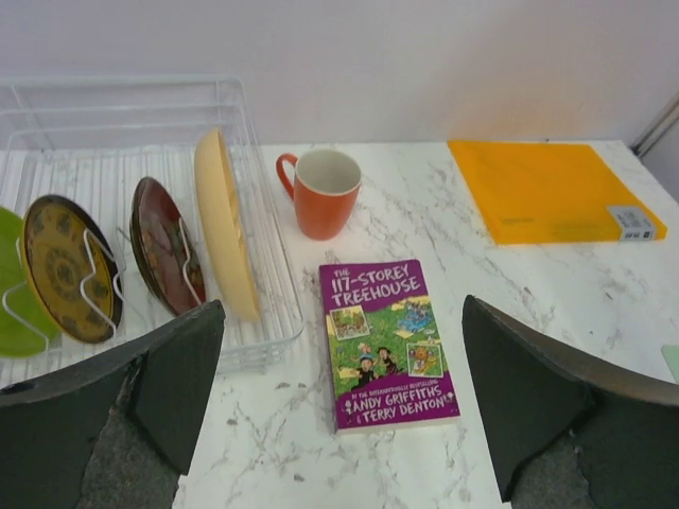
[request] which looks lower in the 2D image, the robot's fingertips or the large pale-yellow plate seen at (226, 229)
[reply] The robot's fingertips.
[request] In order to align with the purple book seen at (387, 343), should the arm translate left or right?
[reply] Right.
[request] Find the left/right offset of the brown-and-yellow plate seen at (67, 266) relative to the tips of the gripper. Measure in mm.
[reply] 271 mm to the left.
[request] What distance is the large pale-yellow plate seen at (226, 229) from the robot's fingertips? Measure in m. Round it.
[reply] 0.21 m.
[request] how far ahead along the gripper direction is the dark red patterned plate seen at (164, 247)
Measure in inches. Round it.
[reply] 7 in.
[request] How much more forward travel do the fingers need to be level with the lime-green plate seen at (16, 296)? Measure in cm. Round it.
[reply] 13 cm.
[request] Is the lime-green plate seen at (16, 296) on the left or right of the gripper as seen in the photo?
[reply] Left.
